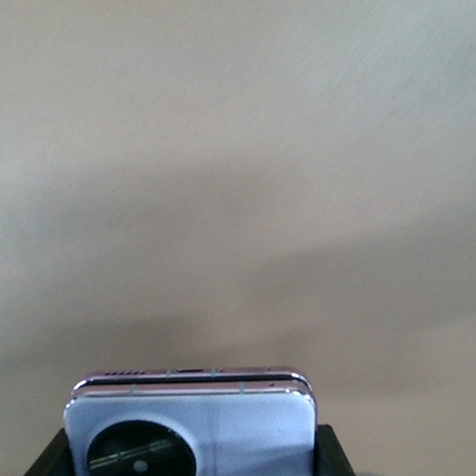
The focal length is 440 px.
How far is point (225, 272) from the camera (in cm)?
24.4
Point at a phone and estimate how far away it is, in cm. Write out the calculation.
Position in the image: (193, 458)
Opposite edges: (73, 458), (312, 458)
Size in pixels = 312 - 73 = 239 px
Physical size: about 7.3 cm
Distance from the camera = focal length * physical size / size in pixels = 440 * 7.3 / 239 = 13.4 cm
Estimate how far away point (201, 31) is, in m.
0.21
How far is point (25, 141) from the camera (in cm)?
22.9
